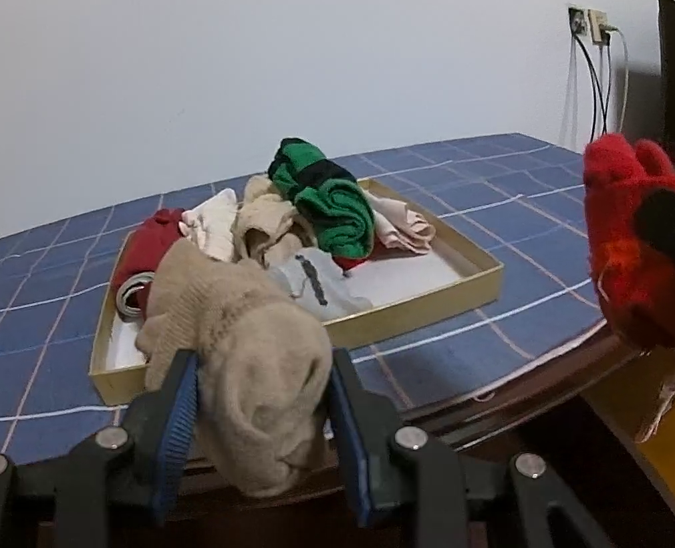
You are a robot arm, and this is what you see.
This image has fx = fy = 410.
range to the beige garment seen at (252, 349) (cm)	10
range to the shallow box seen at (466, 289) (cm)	29
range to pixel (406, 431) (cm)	8
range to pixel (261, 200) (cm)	36
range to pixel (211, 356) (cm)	10
